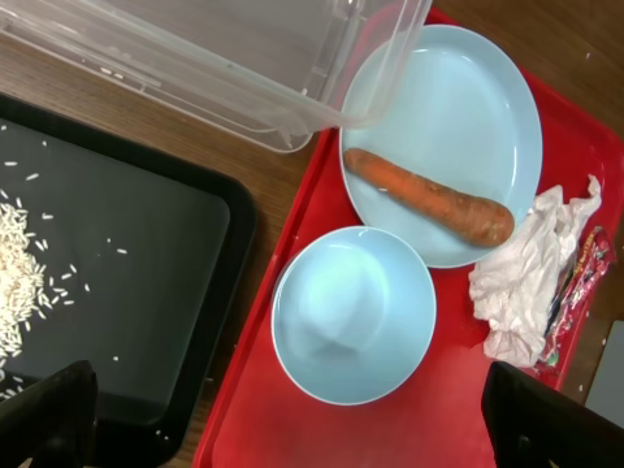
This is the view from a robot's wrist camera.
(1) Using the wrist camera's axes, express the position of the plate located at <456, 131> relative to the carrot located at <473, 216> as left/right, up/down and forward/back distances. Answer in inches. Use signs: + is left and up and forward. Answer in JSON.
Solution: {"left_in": 0, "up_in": 3, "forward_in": 1}
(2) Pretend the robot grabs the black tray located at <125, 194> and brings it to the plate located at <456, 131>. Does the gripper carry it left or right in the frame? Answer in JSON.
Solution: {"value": "right"}
